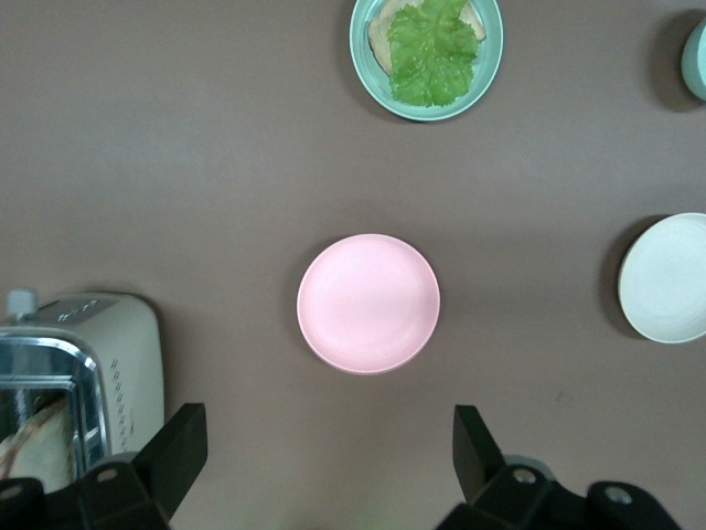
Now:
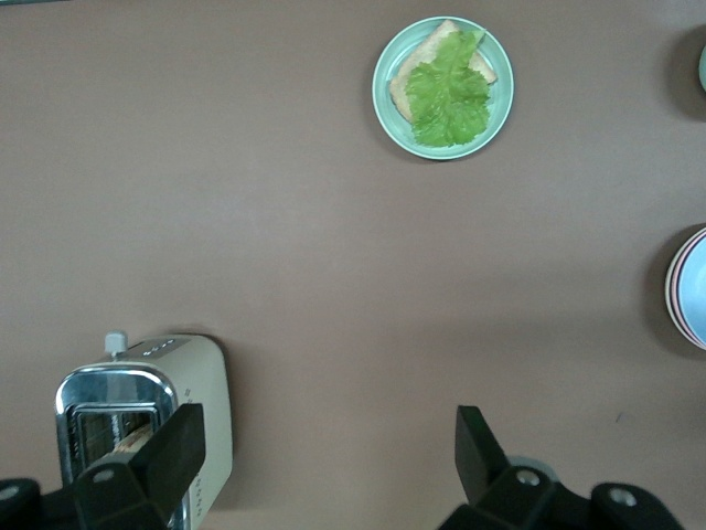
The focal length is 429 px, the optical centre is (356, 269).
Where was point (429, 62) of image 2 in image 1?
[416, 6]
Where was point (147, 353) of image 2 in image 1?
[63, 317]
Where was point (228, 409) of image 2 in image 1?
[161, 378]
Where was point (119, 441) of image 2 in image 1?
[26, 419]
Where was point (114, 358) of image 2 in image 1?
[19, 321]
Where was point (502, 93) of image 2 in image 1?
[489, 54]
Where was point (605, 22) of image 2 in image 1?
out of view
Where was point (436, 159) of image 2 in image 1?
[411, 119]
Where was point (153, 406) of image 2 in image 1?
[71, 380]
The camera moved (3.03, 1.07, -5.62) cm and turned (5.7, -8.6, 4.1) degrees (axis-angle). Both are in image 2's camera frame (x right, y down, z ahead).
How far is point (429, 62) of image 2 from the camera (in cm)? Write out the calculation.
In image 1: (416, 6)
Lens distortion: small
Corrected for the turn = (416, 6) rotated by (-5.7, 8.6, -4.1) degrees = (461, 49)
Disparity in x = 461 - 429 = 32 px
Pixels from centre = 461 - 356 = 105 px
Depth = (focal length × move right - pixels from centre × move ahead) / disparity = (429 × 3.03 - 105 × (-5.62)) / 32 = (1299.87 - (-590.1)) / 32 = 1889.97 / 32 = 59.1 cm
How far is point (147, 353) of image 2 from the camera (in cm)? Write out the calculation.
In image 1: (63, 317)
Lens distortion: small
Corrected for the turn = (63, 317) rotated by (-5.7, 8.6, -4.1) degrees = (150, 372)
Disparity in y = 372 - 353 = 19 px
Pixels from centre = 372 - 269 = 103 px
Depth = (focal length × move down - pixels from centre × move ahead) / disparity = (429 × 1.07 - 103 × (-5.62)) / 19 = (459.03 - (-578.86)) / 19 = 1037.89 / 19 = 54.6 cm
